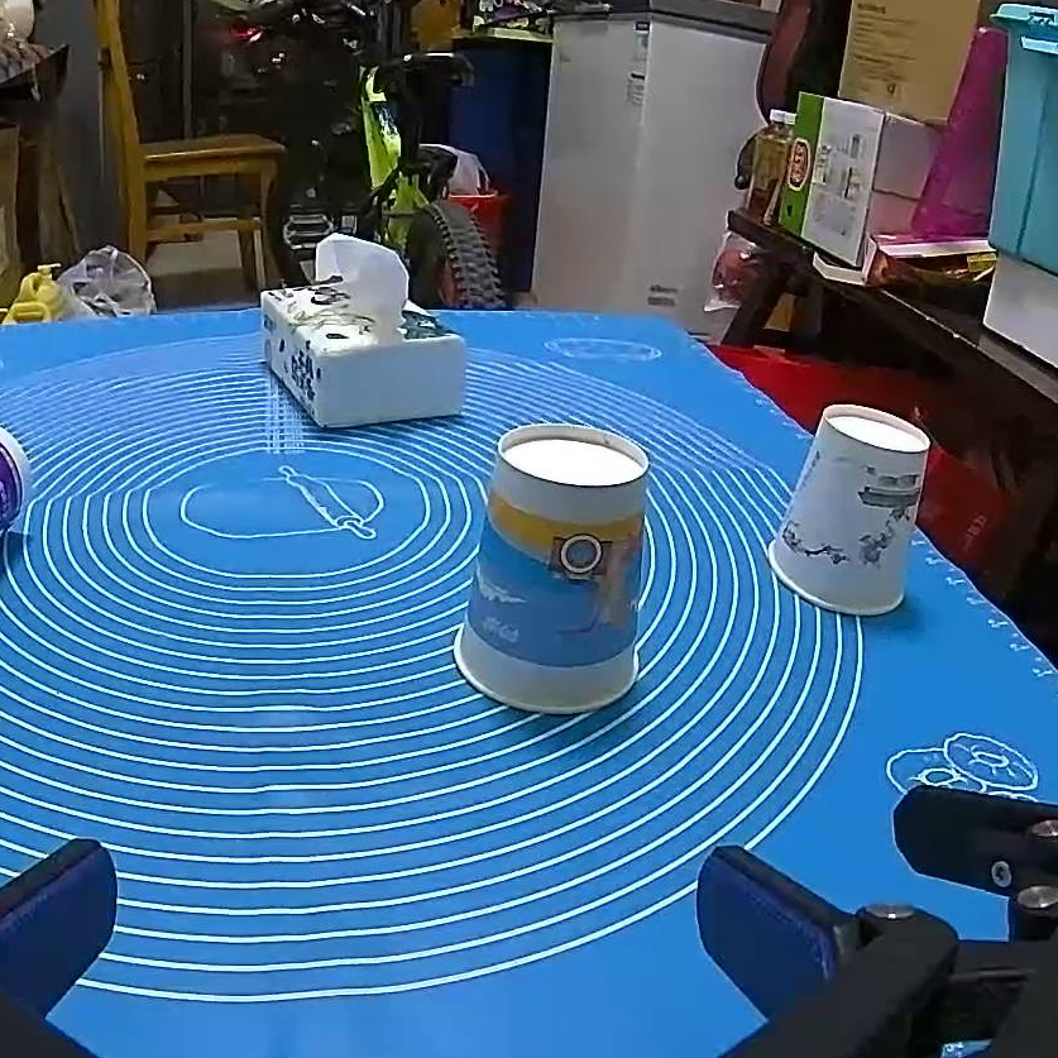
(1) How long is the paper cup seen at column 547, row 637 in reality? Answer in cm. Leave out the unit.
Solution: 9.7
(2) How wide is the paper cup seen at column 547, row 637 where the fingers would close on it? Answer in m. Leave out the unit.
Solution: 0.055
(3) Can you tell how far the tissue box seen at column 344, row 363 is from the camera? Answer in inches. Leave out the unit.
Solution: 19.4
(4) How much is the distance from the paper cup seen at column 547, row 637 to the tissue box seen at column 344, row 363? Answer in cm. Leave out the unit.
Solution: 24.8
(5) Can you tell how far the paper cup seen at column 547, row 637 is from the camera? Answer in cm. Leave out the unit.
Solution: 30.7
